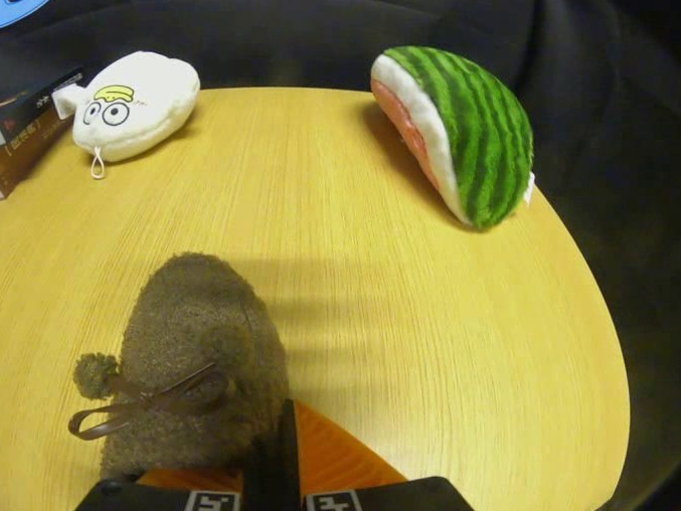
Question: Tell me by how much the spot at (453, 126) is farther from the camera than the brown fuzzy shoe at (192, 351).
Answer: 13.3 centimeters

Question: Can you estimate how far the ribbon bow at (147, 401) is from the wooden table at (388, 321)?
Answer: 16.3 centimeters

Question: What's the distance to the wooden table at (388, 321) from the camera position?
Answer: 22.1 centimeters

